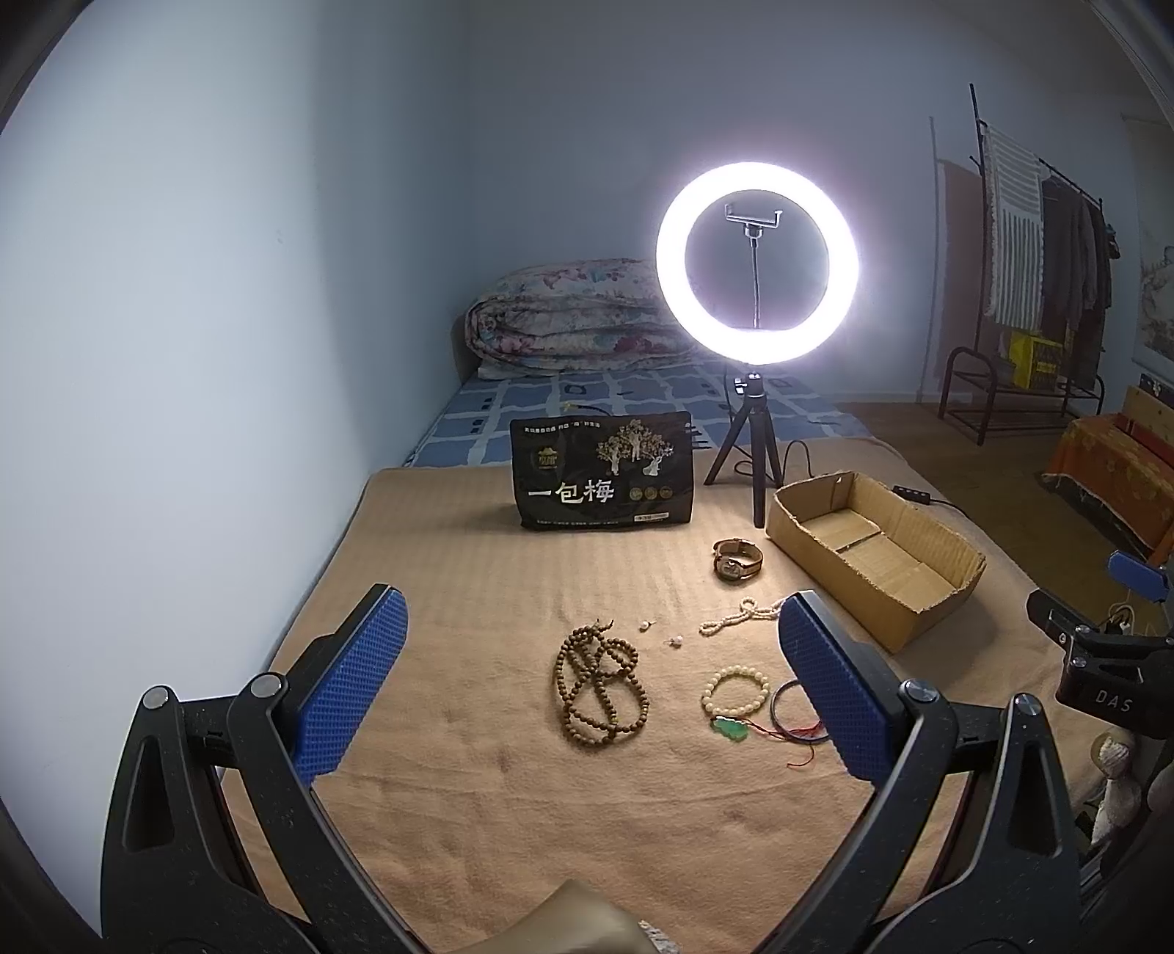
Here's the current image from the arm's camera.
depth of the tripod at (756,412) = 58.2 cm
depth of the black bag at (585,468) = 58.6 cm
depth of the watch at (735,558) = 52.5 cm
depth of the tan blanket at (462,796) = 27.3 cm
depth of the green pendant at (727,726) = 32.1 cm
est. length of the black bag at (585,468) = 23.3 cm
